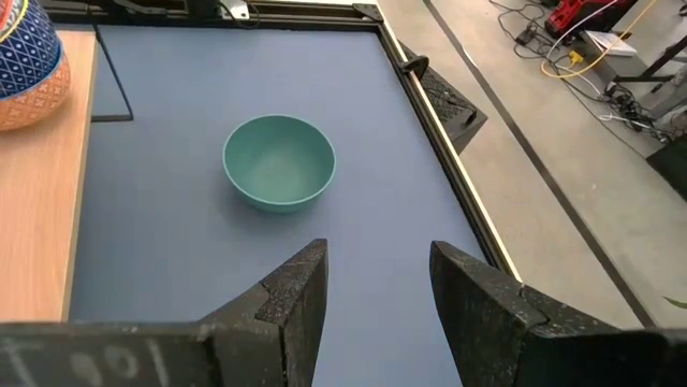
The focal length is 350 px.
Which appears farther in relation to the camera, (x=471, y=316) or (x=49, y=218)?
(x=49, y=218)

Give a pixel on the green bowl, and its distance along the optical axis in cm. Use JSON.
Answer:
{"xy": [279, 161], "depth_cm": 52.9}

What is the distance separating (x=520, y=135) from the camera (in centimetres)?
195.1

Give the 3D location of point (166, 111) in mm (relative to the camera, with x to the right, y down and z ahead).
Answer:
(-286, -132, 546)

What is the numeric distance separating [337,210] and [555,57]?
2.688m

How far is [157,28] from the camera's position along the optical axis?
0.639 m

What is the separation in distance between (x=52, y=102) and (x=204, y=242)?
0.218 m

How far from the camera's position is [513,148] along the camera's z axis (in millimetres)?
1882

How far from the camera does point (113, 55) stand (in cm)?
58.1

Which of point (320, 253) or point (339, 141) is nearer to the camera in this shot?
point (320, 253)

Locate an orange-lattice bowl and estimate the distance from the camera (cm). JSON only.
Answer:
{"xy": [43, 99], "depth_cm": 29.6}

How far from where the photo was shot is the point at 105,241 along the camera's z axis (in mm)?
422

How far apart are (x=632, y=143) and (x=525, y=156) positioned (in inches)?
34.84

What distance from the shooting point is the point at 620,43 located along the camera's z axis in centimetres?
250.0

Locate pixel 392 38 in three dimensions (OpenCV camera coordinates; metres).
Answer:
(0.097, -0.344, 0.761)

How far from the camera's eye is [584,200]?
5.868ft

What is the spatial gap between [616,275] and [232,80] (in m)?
1.812

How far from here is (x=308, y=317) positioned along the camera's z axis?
84 millimetres

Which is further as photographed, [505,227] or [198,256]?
[505,227]
